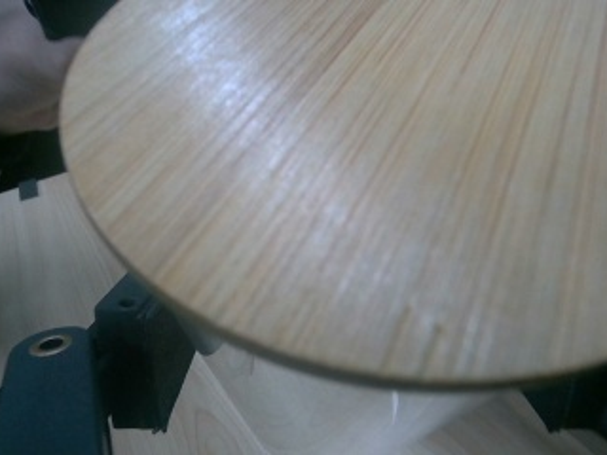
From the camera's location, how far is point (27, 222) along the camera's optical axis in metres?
0.464

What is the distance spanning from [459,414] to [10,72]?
307 mm

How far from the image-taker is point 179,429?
0.881 feet

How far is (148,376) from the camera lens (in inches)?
2.88

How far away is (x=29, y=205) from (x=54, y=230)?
0.075m

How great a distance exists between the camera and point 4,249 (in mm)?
430

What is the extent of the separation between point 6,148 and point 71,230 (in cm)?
24.4

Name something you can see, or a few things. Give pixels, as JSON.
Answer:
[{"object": "lid", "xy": [395, 171]}]

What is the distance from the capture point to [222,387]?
0.290 meters

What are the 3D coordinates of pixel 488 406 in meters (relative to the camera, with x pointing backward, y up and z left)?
(-0.265, -0.116, -0.120)

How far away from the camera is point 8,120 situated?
0.204 m

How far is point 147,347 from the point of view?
2.85 inches

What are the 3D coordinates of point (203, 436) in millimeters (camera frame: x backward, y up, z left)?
(-264, -134, 64)

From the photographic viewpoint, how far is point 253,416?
272 millimetres
